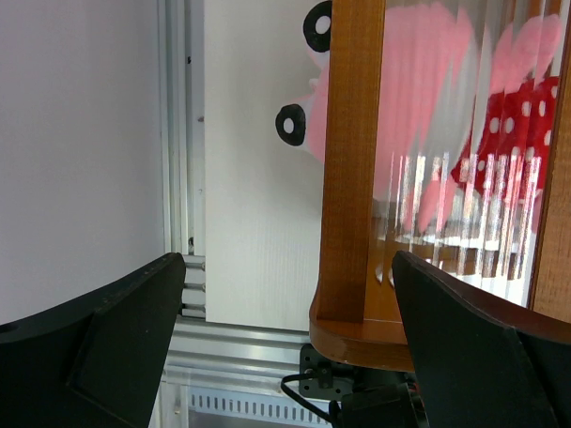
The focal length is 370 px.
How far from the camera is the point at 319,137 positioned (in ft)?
0.755

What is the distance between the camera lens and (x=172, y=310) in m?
0.135

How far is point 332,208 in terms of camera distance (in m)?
0.150

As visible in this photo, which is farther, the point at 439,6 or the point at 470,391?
the point at 439,6

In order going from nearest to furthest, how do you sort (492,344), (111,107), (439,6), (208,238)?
(492,344) → (439,6) → (111,107) → (208,238)

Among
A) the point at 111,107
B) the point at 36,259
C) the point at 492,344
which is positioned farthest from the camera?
the point at 111,107

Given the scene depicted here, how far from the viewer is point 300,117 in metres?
0.239

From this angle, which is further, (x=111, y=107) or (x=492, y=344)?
(x=111, y=107)

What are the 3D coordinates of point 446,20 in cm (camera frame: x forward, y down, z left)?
(18.9, -10.1, -8.4)

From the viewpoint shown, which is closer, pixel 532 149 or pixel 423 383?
pixel 423 383

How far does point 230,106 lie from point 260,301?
0.249m

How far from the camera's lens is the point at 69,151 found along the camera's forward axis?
0.354 m

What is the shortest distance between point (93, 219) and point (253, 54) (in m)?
0.259

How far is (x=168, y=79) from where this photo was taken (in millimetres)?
476

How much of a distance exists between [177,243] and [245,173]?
0.487 ft

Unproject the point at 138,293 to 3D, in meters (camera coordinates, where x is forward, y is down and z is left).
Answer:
(0.105, 0.023, 0.042)

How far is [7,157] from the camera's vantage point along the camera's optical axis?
0.289m

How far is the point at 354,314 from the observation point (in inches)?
6.17

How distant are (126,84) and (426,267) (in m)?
0.420

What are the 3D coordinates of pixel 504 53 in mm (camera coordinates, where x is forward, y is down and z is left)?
(187, -83, -113)

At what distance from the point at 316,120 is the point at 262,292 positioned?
0.297 m

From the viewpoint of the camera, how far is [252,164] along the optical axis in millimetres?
451

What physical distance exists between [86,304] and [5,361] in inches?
1.34
